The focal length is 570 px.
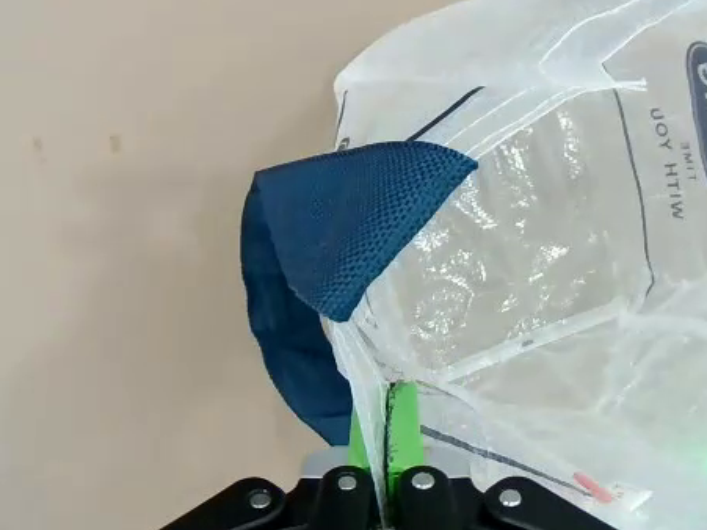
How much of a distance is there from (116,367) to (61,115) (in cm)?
17.6

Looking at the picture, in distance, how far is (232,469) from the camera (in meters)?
0.39

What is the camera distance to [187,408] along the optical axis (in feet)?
1.25

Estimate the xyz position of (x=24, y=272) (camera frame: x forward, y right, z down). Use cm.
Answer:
(34.9, -22.9, 0.7)

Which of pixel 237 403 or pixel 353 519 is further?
pixel 237 403

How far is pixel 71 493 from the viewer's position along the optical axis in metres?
0.37

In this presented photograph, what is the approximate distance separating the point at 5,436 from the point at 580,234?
453 mm

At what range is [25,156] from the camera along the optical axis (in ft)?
1.12

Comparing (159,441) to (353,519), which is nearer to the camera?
(353,519)

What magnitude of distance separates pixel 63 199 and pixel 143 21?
0.432 ft

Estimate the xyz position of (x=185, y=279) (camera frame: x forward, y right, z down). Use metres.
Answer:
(0.370, -0.113, 0.010)

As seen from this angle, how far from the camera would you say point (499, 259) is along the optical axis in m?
0.38

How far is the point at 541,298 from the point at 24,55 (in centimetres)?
40.5

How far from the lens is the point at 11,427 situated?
0.36 metres

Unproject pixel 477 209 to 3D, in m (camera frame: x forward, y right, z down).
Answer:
(0.374, 0.083, -0.037)

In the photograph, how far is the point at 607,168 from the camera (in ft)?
1.21

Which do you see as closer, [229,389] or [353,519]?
[353,519]

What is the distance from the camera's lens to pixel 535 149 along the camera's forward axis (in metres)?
0.37

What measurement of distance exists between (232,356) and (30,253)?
0.524ft

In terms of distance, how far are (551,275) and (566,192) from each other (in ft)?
0.20

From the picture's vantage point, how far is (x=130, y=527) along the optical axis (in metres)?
0.38
